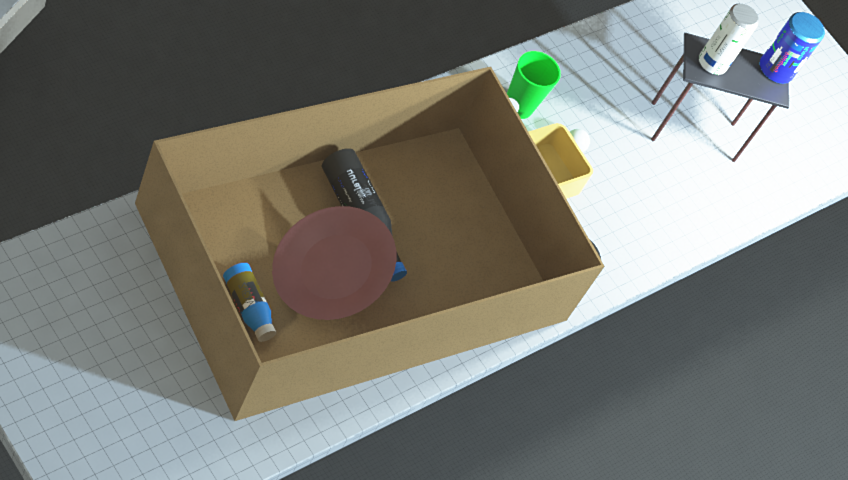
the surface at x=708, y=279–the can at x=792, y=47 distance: 0.93 meters
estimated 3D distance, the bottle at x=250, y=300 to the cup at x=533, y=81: 0.72 meters
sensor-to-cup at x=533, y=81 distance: 3.27 meters
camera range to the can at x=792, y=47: 3.16 meters
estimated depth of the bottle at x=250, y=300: 2.85 meters
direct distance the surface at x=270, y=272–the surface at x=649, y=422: 1.11 meters
